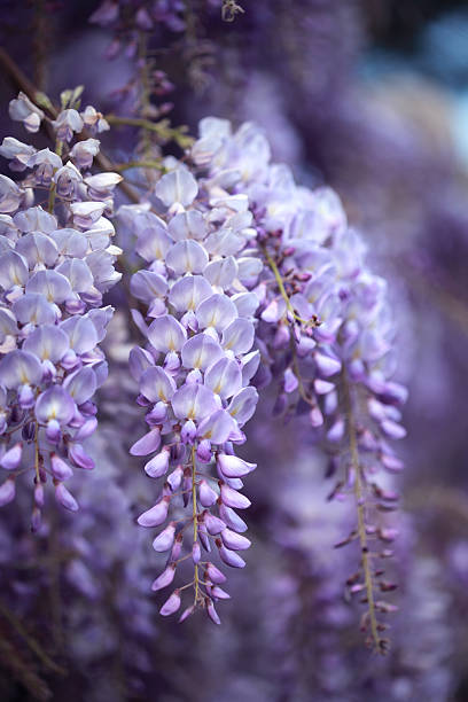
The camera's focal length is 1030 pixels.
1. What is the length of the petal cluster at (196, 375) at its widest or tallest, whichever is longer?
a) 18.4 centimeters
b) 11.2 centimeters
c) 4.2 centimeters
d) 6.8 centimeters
a)
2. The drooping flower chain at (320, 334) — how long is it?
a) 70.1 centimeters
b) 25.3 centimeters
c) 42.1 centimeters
b)
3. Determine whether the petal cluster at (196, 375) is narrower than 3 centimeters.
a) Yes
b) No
b)
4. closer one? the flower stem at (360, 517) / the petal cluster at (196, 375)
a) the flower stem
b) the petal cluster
b)
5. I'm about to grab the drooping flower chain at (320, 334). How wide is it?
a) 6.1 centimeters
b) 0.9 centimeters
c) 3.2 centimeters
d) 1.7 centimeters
a)
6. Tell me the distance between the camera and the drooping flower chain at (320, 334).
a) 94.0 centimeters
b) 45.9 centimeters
b)
